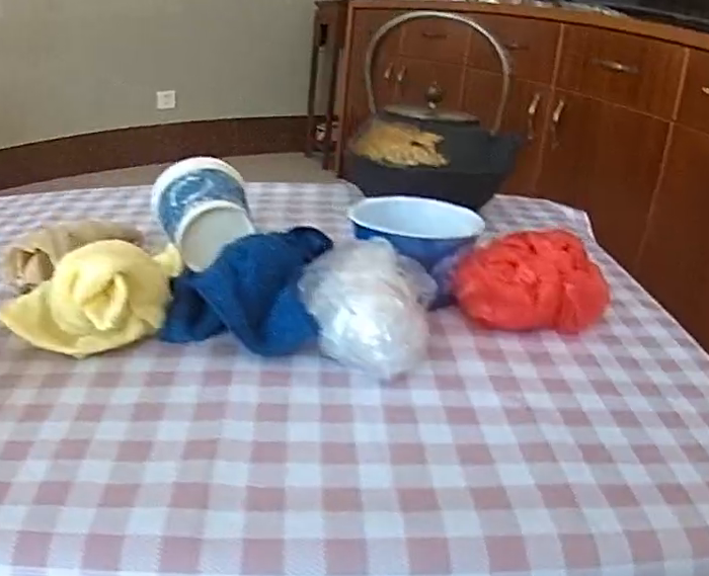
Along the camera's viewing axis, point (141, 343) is 328 millimeters out.
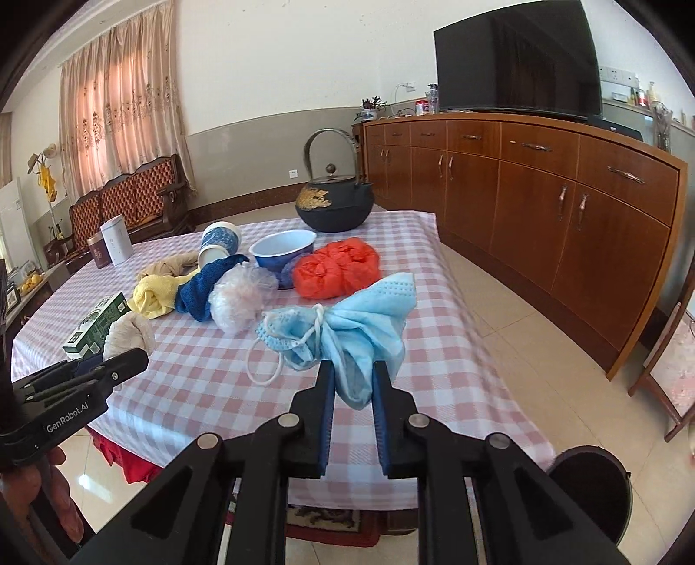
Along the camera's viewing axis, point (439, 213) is 1435 millimeters out.
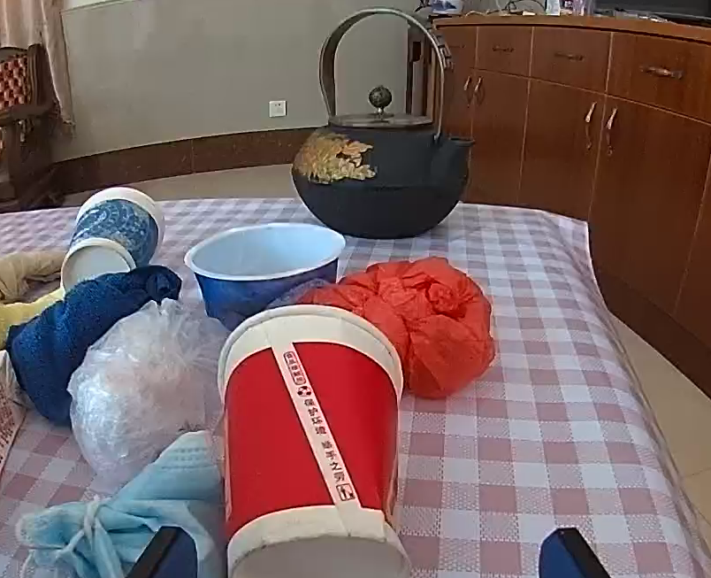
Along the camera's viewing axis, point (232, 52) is 2490 millimeters out.
